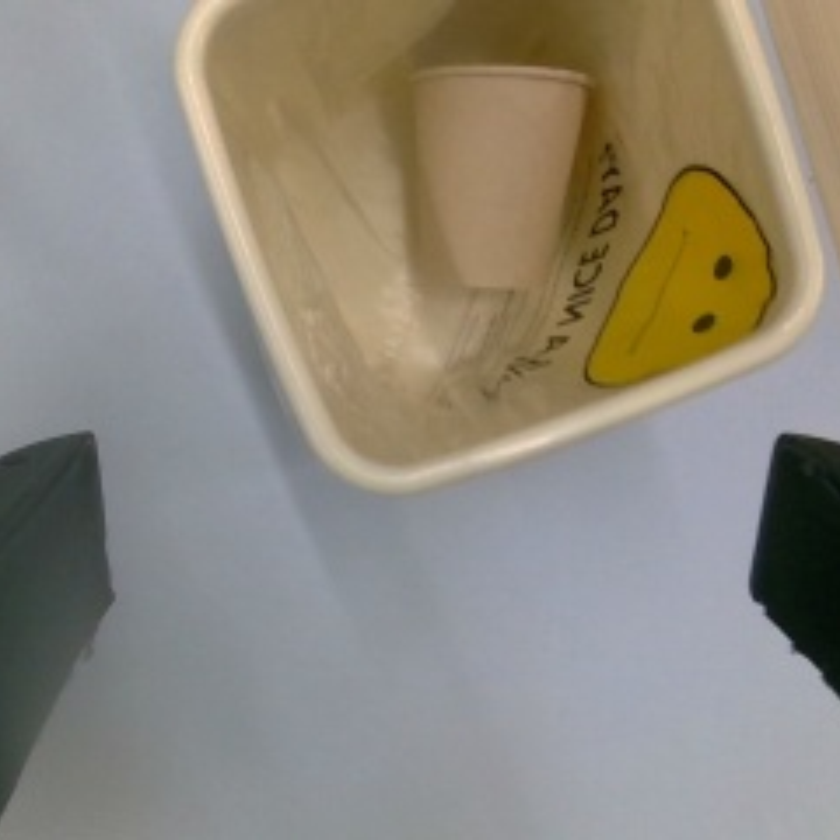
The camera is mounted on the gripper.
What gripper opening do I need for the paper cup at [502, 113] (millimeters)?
62 mm
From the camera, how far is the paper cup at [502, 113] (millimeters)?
295 mm
